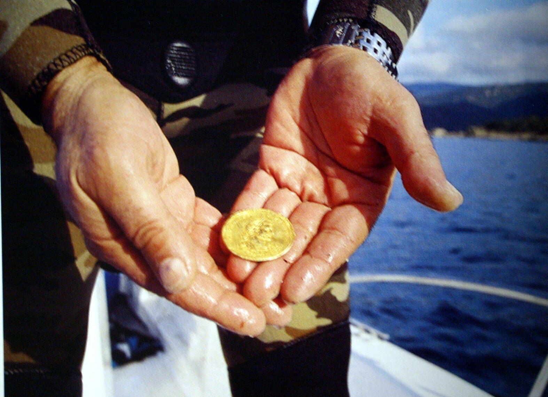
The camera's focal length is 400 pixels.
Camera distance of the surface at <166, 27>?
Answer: 8.7 inches
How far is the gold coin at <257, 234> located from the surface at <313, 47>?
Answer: 4.9 inches
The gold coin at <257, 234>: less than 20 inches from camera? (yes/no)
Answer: Yes
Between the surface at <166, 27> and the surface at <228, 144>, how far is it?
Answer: 3.0 inches
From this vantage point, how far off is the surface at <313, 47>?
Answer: 9.8 inches
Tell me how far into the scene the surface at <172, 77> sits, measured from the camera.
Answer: 9.0 inches
